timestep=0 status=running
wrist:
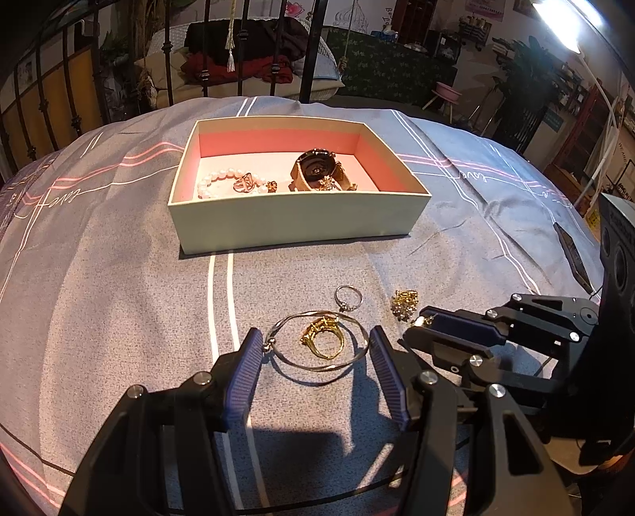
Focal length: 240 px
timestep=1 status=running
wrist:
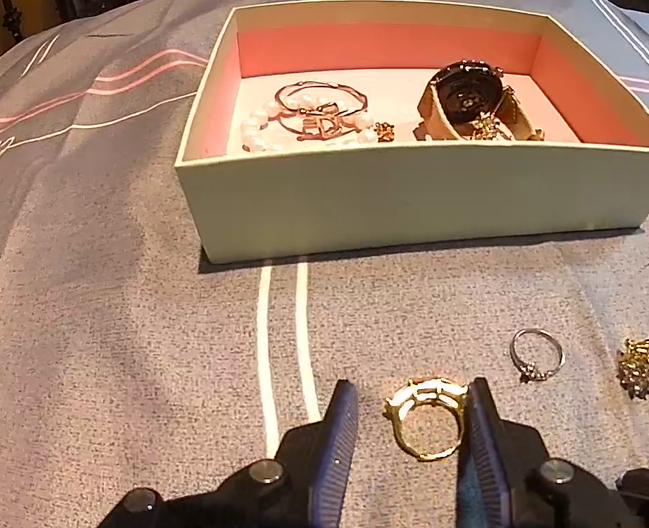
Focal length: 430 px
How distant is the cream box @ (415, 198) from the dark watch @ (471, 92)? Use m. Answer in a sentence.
The direct distance between the dark watch @ (471, 92) and the cream box @ (415, 198) works out to 0.090 meters.
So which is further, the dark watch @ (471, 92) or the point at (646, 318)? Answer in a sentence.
Of the dark watch @ (471, 92) and the point at (646, 318), the one farther from the camera is the dark watch @ (471, 92).
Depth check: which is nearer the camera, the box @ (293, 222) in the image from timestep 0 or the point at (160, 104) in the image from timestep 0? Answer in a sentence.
Out of the box @ (293, 222) in the image from timestep 0 and the point at (160, 104) in the image from timestep 0, closest to the camera is the box @ (293, 222) in the image from timestep 0.
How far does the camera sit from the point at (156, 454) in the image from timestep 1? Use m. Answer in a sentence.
Seen from the camera, the point at (156, 454) in the image from timestep 1 lies at a depth of 0.116 meters.
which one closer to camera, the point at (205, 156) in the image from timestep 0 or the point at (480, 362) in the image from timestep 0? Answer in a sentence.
When the point at (205, 156) in the image from timestep 0 and the point at (480, 362) in the image from timestep 0 are compared by distance to the camera, the closer is the point at (480, 362) in the image from timestep 0.
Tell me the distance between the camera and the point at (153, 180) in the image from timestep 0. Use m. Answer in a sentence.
Measured from the camera, the point at (153, 180) in the image from timestep 0 is 0.198 meters away.
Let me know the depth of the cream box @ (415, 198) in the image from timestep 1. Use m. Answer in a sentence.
The photo places the cream box @ (415, 198) in the image from timestep 1 at a depth of 0.143 meters.
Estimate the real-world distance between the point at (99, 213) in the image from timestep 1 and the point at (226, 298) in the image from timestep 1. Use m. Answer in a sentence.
The distance from the point at (99, 213) in the image from timestep 1 to the point at (226, 298) in the image from timestep 1 is 0.085 meters.
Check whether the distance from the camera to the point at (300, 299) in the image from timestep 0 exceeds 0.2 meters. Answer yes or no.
No.
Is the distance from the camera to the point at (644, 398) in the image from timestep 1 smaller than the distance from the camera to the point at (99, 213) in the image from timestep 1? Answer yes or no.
Yes.
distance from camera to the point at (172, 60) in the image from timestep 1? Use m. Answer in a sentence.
The camera sees the point at (172, 60) in the image from timestep 1 at a depth of 0.240 meters.
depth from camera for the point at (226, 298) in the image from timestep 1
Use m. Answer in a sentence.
The distance between the lens and the point at (226, 298) in the image from timestep 1 is 0.150 meters.
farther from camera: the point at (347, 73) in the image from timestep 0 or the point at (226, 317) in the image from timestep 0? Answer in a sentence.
As for the point at (347, 73) in the image from timestep 0 and the point at (226, 317) in the image from timestep 0, the farther away is the point at (347, 73) in the image from timestep 0.
